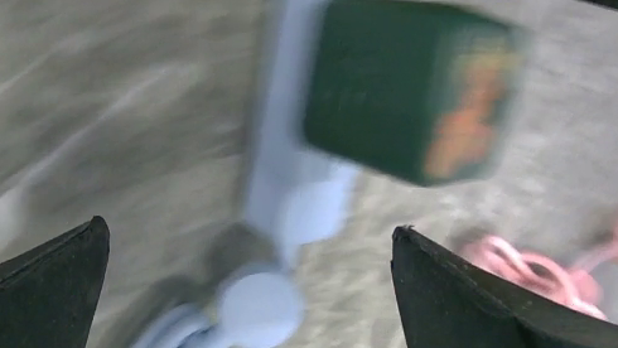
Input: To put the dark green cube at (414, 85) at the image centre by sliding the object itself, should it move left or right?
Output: left
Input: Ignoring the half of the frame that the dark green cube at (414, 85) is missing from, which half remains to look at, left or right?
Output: right
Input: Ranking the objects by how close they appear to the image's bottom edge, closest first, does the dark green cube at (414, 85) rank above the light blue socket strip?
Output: no
